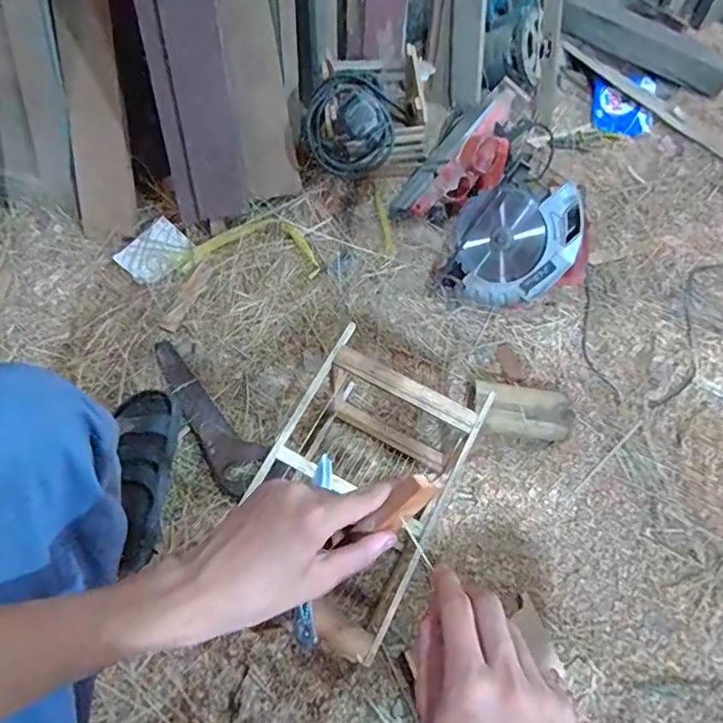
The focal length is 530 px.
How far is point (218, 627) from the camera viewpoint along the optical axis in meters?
0.310

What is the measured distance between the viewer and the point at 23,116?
1038 millimetres

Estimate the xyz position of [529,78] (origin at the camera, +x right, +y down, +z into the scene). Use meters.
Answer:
(0.382, -0.642, 1.202)

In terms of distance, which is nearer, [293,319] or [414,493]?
[414,493]

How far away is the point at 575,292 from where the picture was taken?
1035 mm

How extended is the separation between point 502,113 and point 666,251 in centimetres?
47.6

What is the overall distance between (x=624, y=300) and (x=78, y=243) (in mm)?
1095

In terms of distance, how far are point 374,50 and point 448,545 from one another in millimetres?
1052

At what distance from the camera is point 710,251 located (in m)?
1.112

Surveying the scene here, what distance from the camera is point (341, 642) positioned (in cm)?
56.2

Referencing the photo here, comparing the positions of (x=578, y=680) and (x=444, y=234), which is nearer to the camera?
(x=578, y=680)

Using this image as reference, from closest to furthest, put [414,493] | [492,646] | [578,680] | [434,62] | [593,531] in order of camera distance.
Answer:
[492,646] < [414,493] < [578,680] < [593,531] < [434,62]

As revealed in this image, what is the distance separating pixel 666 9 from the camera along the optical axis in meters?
1.441

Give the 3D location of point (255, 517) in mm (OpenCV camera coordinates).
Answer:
(-66, 97, 329)

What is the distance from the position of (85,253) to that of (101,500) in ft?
2.662

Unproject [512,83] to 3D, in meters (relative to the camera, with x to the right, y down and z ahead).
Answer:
(0.345, -0.634, 1.208)

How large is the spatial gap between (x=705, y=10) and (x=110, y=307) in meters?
1.678

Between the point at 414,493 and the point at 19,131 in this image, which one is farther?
the point at 19,131

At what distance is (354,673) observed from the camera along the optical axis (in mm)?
738

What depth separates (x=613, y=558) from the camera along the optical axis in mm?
830

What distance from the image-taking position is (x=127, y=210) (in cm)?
106.3

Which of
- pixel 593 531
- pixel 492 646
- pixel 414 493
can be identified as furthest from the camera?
pixel 593 531

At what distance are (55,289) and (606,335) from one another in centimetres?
106.4
